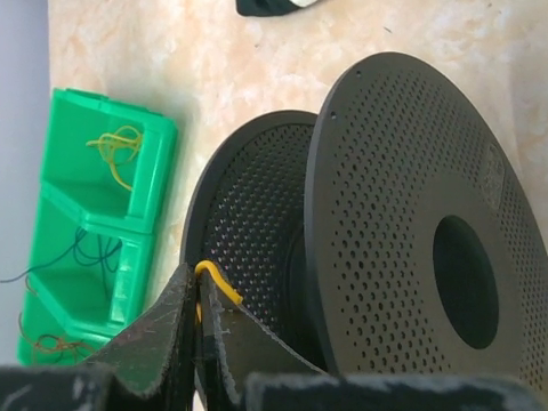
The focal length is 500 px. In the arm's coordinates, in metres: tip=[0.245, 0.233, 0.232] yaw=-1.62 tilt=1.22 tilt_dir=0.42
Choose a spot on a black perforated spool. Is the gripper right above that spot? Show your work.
Black perforated spool: pixel (403, 190)
Going straight down, the gripper lands at: (495, 269)
Offset right in the image ≈ 0.021 m, after correcting for the viewing angle (in raw pixels, the point is left of the landing spot)
Offset up in the image ≈ 0.030 m
Image right, in the arm's axes = (cos(yaw), sin(yaw)) = (cos(-1.62), sin(-1.62)) = (-0.049, -0.999)
Image up, in the arm's axes = (-sin(yaw), cos(yaw)) = (0.999, -0.049)
Move = offset right × image right + offset up × image up = 0.021 × (-0.049, -0.999) + 0.030 × (0.999, -0.049) = (0.029, -0.022) m
Goal = tip + move = (0.245, 0.233) + (0.029, -0.022) = (0.274, 0.211) m
Distance to move = √(0.029² + (-0.022)²) = 0.036 m
Lined up (within 0.02 m)? 0.036 ≥ 0.02, so no
